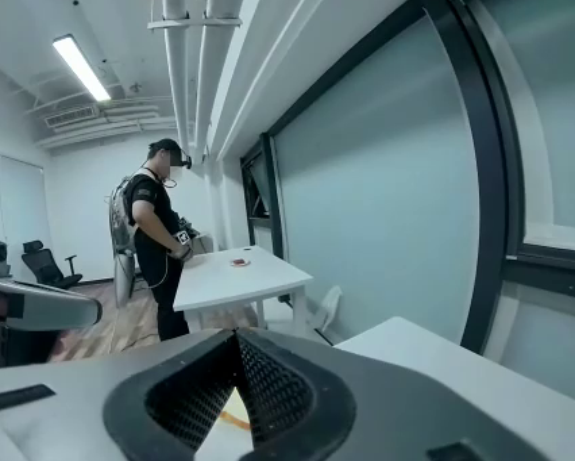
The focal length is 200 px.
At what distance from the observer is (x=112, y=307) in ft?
6.740

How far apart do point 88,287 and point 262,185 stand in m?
3.799

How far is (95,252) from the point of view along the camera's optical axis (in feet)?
8.692

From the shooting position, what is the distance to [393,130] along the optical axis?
2.662 ft

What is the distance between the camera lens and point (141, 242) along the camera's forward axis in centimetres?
99.8

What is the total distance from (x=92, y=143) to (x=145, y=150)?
1.058 meters

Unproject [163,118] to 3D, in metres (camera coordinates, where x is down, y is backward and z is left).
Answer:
(-1.924, -2.743, 1.966)

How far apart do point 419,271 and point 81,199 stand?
4.529 meters

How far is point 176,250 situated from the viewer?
3.391 feet

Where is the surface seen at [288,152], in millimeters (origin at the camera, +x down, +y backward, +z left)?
(-651, -1669, -21)

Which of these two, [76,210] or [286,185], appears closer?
[286,185]

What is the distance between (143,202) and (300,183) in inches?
44.08

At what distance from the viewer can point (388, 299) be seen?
990 millimetres

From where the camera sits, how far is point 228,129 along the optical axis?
2.074 metres

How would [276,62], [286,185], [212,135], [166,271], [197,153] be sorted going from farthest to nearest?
[197,153] → [212,135] → [286,185] → [166,271] → [276,62]

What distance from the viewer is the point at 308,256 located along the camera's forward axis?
1.667m

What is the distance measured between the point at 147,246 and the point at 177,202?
2.543 m

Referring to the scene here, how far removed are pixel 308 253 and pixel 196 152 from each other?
84.30 inches

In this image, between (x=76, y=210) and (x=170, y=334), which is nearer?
(x=170, y=334)

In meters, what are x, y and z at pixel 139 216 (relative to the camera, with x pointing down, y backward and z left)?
(-0.074, -0.871, 0.753)

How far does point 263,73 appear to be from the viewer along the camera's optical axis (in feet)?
3.396

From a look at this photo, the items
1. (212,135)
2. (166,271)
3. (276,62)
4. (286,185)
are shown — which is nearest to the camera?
(276,62)
